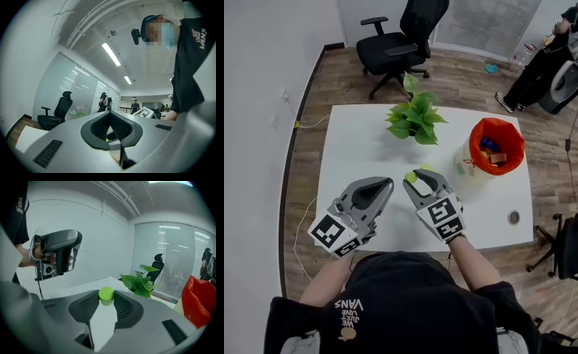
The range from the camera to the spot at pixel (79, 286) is 37.2 cm.
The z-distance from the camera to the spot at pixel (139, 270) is 171.7 cm.
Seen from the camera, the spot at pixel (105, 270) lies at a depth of 143.6 cm.
